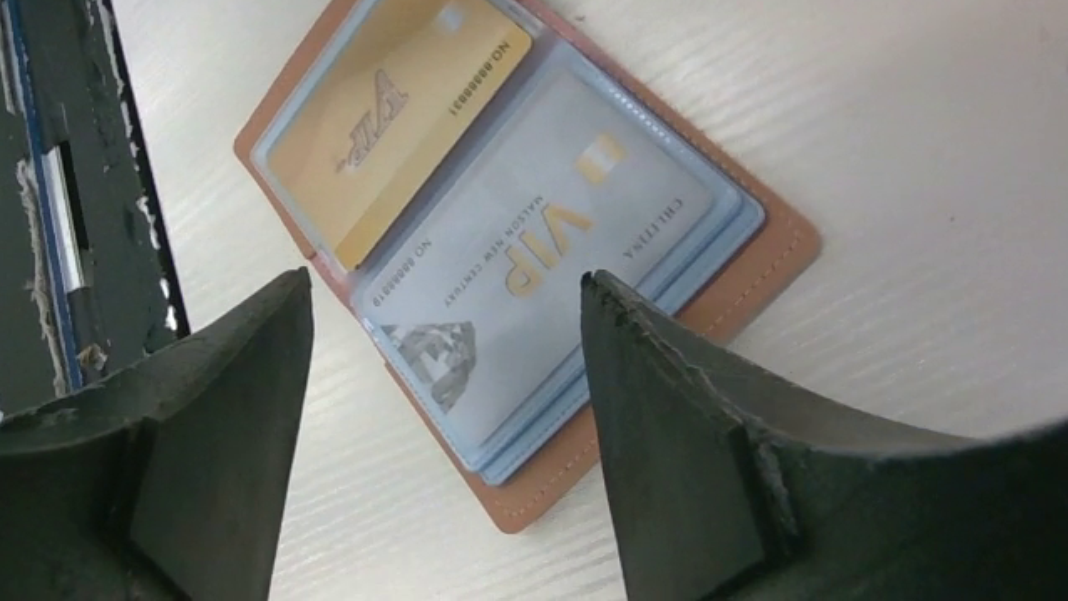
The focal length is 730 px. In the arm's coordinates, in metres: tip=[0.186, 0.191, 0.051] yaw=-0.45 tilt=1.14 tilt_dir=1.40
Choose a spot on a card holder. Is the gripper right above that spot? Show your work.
Card holder: pixel (477, 169)
Spot straight below the gripper: (526, 292)
Gap right in the picture ≈ -0.013 m
Gap up in the picture ≈ 0.032 m
Picture right, in the arm's axes = (cos(yaw), sin(yaw)) = (cos(-0.45), sin(-0.45)) = (0.900, -0.435)
Picture up, in the arm's axes = (-sin(yaw), cos(yaw)) = (0.435, 0.900)
Move = gap right · picture right + gap up · picture up = -0.013 · (0.900, -0.435) + 0.032 · (0.435, 0.900) = (0.002, 0.034) m
Goal = tip + move = (0.186, 0.191) + (0.002, 0.034) = (0.188, 0.225) m
Length of the move = √(0.002² + 0.034²) = 0.034 m
Lined up (within 0.02 m)? 0.034 ≥ 0.02, so no
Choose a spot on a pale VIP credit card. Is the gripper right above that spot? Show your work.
Pale VIP credit card: pixel (571, 200)
Spot straight below the gripper: (526, 292)
Gap right in the picture ≈ 0.013 m
Gap up in the picture ≈ 0.022 m
Picture right, in the arm's axes = (cos(yaw), sin(yaw)) = (cos(-0.45), sin(-0.45)) = (0.900, -0.435)
Picture up, in the arm's axes = (-sin(yaw), cos(yaw)) = (0.435, 0.900)
Move = gap right · picture right + gap up · picture up = 0.013 · (0.900, -0.435) + 0.022 · (0.435, 0.900) = (0.021, 0.014) m
Goal = tip + move = (0.186, 0.191) + (0.021, 0.014) = (0.207, 0.205) m
Length of the move = √(0.021² + 0.014²) = 0.025 m
Lined up (within 0.02 m)? 0.025 ≥ 0.02, so no
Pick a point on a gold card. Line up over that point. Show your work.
Gold card: pixel (432, 52)
Spot straight below the gripper: (526, 292)
Gap right in the picture ≈ -0.029 m
Gap up in the picture ≈ 0.069 m
Picture right, in the arm's axes = (cos(yaw), sin(yaw)) = (cos(-0.45), sin(-0.45)) = (0.900, -0.435)
Picture up, in the arm's axes = (-sin(yaw), cos(yaw)) = (0.435, 0.900)
Move = gap right · picture right + gap up · picture up = -0.029 · (0.900, -0.435) + 0.069 · (0.435, 0.900) = (0.004, 0.075) m
Goal = tip + move = (0.186, 0.191) + (0.004, 0.075) = (0.190, 0.266) m
Length of the move = √(0.004² + 0.075²) = 0.075 m
Lined up already (within 0.02 m)? 0.075 ≥ 0.02, so no
